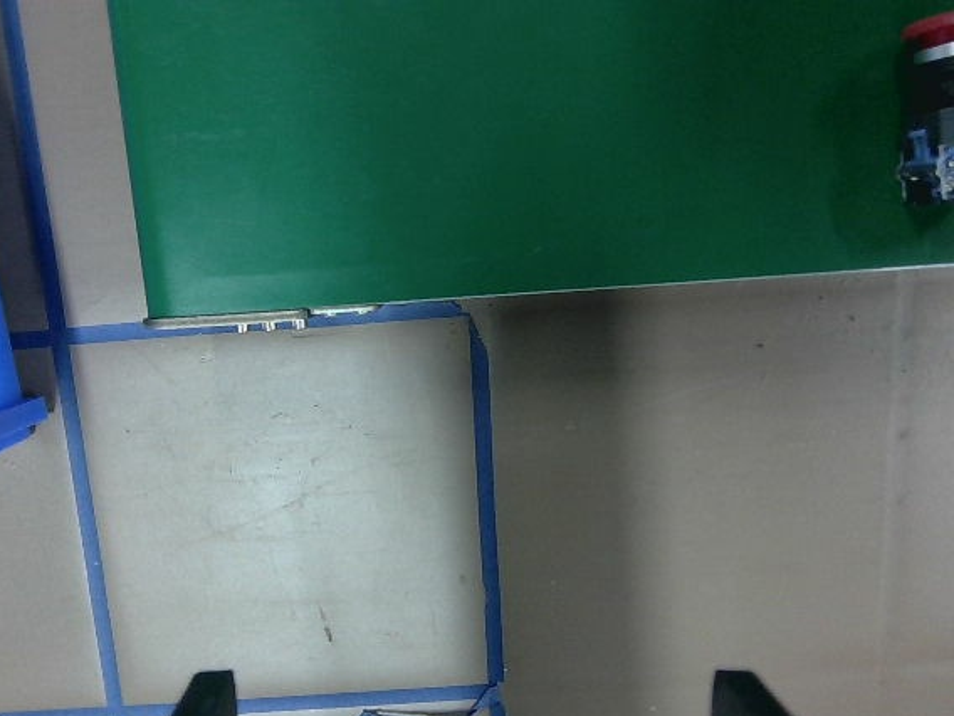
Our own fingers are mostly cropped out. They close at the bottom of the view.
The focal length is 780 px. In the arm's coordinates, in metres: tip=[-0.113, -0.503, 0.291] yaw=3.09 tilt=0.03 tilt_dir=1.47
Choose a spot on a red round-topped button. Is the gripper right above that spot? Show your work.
Red round-topped button: pixel (929, 32)
Spot straight below the gripper: (446, 433)
Gap right in the image ≈ 0.216 m
Gap up in the image ≈ 0.192 m
Image right, in the arm's axes = (cos(yaw), sin(yaw)) = (cos(3.09), sin(3.09)) = (-0.999, 0.052)
Image up, in the arm's axes = (-sin(yaw), cos(yaw)) = (-0.052, -0.999)
Move = gap right · image right + gap up · image up = 0.216 · (-0.999, 0.052) + 0.192 · (-0.052, -0.999) = (-0.226, -0.181) m
New position = tip + move = (-0.113, -0.503) + (-0.226, -0.181) = (-0.339, -0.684) m
Length of the move = √((-0.226)² + (-0.181)²) = 0.290 m
Lined up (within 0.02 m)? 0.290 ≥ 0.02, so no
